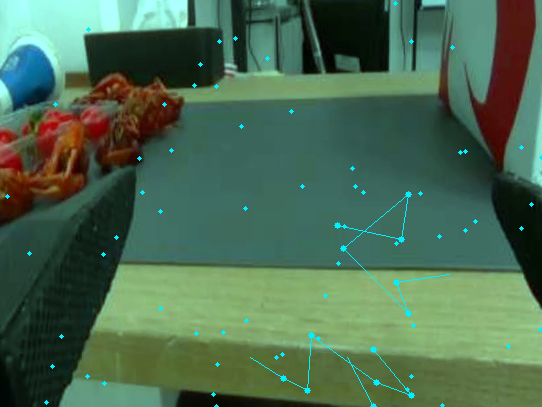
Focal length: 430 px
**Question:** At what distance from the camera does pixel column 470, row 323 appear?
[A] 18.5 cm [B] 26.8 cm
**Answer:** A

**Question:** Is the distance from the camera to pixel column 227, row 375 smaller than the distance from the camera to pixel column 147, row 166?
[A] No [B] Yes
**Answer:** B

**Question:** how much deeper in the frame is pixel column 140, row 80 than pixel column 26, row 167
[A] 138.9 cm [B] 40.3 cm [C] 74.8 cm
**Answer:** B

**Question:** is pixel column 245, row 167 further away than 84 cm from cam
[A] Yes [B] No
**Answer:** B

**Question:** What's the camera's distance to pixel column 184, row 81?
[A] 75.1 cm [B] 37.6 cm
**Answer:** A

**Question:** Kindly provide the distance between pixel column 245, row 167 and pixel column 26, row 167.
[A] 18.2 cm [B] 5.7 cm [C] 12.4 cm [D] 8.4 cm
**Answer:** A

